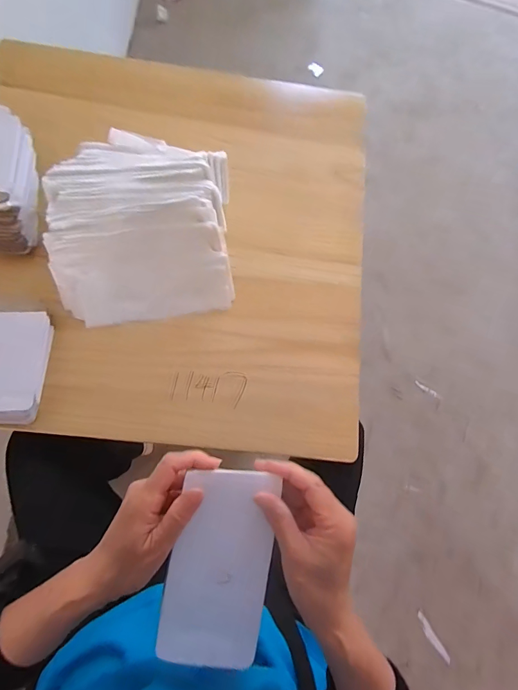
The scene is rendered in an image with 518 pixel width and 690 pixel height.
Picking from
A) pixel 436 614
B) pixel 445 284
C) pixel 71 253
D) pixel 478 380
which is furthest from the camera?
pixel 445 284

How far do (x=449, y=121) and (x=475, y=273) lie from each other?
0.572m

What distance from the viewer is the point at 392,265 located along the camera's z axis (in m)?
1.383

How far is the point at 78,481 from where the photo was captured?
577mm

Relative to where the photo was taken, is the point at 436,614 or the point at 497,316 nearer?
the point at 436,614

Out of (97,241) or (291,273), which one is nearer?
(97,241)

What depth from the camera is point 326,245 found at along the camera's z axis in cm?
65.9

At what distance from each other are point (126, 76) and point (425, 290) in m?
1.111

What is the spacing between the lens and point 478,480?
1.022m

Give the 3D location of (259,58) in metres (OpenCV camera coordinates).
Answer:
(0.001, -1.074, 1.373)

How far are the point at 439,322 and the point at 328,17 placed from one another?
122.2 centimetres

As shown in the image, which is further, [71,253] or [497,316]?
[497,316]

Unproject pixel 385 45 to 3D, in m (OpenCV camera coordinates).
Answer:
(0.474, -1.124, 1.378)

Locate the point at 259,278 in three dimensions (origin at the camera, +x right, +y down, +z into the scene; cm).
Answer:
(0.2, -11.9, 65.4)

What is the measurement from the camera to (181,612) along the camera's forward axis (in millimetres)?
313

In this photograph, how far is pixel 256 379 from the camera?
0.613 m

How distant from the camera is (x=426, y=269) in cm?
133.7

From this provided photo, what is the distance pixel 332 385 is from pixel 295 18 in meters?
1.528

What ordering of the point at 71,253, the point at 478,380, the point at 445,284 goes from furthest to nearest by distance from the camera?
the point at 445,284 → the point at 478,380 → the point at 71,253

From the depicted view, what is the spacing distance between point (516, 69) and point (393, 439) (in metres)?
1.436

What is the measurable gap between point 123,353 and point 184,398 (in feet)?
0.418

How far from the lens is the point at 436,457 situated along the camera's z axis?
40.92 inches

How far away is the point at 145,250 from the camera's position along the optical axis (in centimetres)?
60.3
